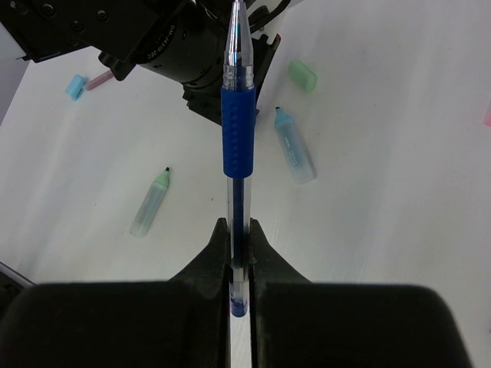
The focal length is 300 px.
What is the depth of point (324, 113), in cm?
35.3
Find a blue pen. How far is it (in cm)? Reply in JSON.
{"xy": [238, 90], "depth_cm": 8.3}
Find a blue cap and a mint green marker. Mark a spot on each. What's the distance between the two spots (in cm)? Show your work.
Blue cap: at (74, 90), depth ≈ 53.0 cm
Mint green marker: at (157, 191), depth ≈ 40.8 cm
Difference in the image plane ≈ 25.8 cm
Depth difference = 53.0 − 40.8 = 12.2 cm
Total distance = √(difference in the image plane² + depth difference²) = √(25.8² + 12.2²) = 28.5 cm
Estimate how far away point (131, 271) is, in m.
0.401
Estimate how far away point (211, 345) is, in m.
0.057
